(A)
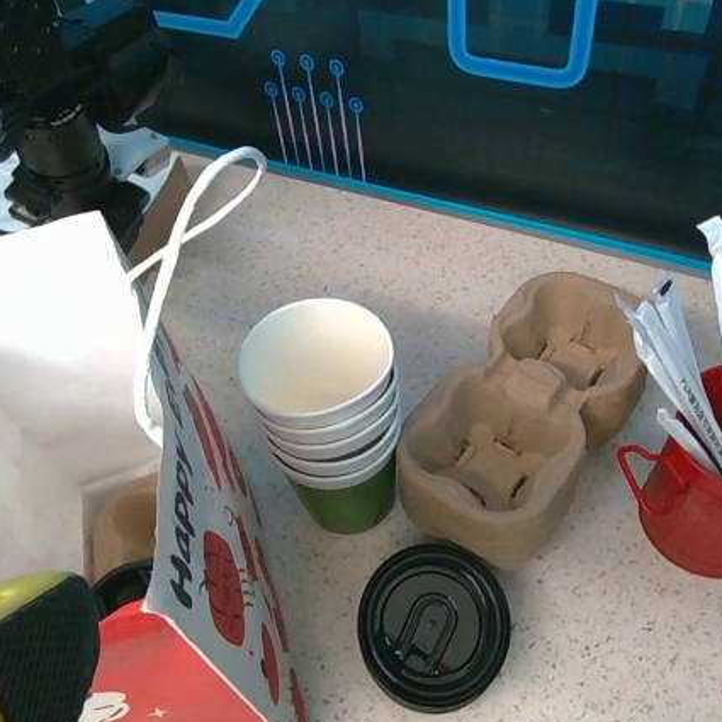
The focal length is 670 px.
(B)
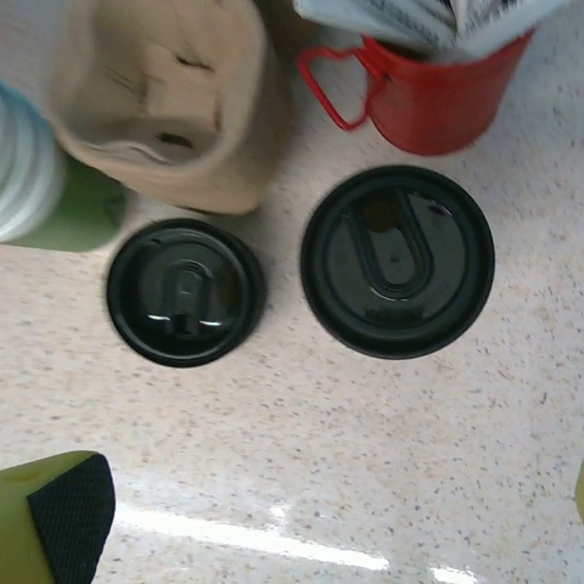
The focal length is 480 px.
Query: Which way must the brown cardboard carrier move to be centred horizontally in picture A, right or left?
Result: left
